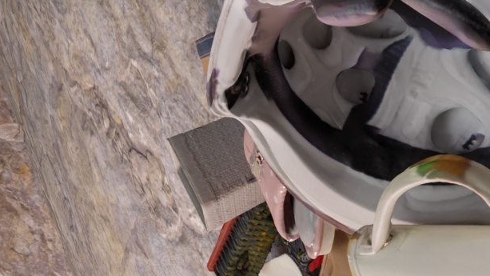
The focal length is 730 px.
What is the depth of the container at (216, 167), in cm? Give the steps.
Opposite edges: (203, 125), (234, 217)
Real size ~ 10.5 cm
Apparent size = sqrt((234 - 203)**2 + (217 - 125)**2) = 97 px
Distance from the camera = focal length * real size / apparent size = 730 * 10.5 / 97 = 79.0 cm
